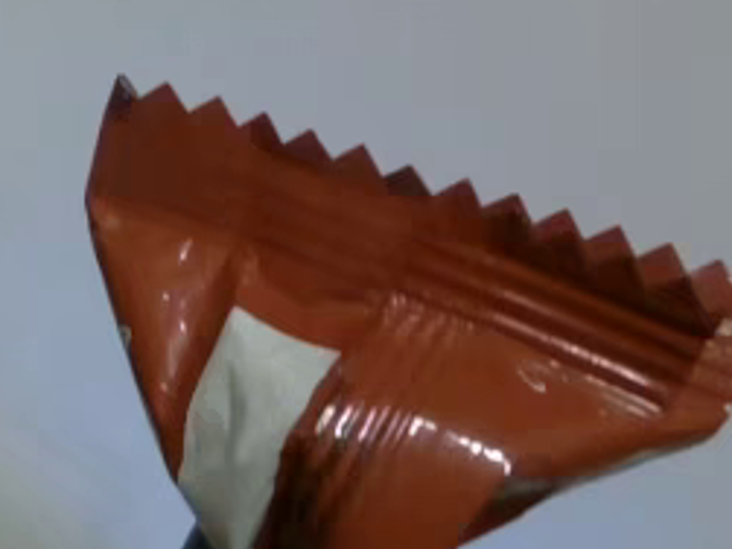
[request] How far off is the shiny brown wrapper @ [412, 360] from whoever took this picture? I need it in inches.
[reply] The camera is separated from the shiny brown wrapper @ [412, 360] by 3.0 inches.
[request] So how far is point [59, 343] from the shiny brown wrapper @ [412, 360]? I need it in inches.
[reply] The real-world distance between point [59, 343] and the shiny brown wrapper @ [412, 360] is approximately 5.8 inches.
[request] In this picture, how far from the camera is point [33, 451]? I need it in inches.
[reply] The estimated depth of point [33, 451] from the camera is 8.2 inches.
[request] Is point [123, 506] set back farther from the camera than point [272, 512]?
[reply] yes
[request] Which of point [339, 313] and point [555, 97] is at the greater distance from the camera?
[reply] In this photo, of point [339, 313] and point [555, 97], the more distant one is point [555, 97].
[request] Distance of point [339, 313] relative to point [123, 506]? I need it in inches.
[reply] Going straight from point [123, 506] to point [339, 313] covers 6.0 inches.
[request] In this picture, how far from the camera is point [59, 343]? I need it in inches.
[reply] Seen from the camera, point [59, 343] lies at a depth of 8.1 inches.
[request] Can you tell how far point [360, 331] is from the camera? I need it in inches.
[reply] Point [360, 331] appears at a camera distance of 3.0 inches.
